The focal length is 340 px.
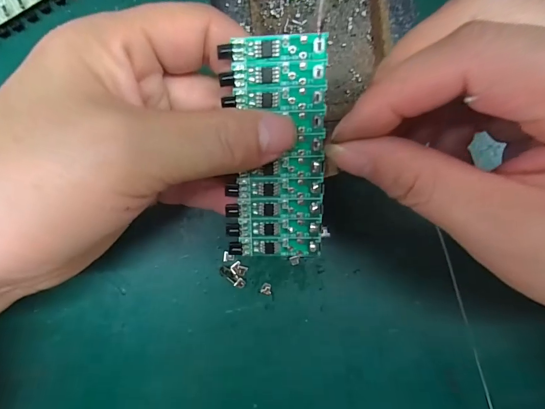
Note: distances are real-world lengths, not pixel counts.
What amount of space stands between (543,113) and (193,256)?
144 mm

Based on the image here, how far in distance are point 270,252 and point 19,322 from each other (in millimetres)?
132

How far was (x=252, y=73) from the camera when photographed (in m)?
0.12

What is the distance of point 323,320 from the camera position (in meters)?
0.18

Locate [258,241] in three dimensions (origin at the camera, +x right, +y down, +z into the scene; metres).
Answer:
(-0.006, 0.015, 0.135)

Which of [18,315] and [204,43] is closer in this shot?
[204,43]

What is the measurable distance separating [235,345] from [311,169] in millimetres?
106

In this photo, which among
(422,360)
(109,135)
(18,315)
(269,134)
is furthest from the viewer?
(422,360)

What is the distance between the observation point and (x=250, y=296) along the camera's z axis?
6.99 inches

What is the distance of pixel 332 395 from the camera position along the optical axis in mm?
183

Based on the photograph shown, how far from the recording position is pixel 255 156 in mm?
109

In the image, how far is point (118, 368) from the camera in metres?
0.17

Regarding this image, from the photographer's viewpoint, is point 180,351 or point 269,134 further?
point 180,351

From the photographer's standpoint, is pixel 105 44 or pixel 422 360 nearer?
pixel 105 44

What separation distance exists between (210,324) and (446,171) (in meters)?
0.13

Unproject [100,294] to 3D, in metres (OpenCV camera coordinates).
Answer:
(-0.088, 0.046, 0.165)

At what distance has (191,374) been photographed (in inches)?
6.80

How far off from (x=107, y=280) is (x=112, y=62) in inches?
4.42

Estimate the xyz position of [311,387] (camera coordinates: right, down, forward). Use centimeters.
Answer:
(2.0, 9.7, 18.1)

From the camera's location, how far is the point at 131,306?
16.8 cm

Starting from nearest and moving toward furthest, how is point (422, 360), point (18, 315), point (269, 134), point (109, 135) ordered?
point (109, 135), point (269, 134), point (18, 315), point (422, 360)

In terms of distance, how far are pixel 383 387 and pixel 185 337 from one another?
0.369ft

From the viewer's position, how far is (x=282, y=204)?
130 mm
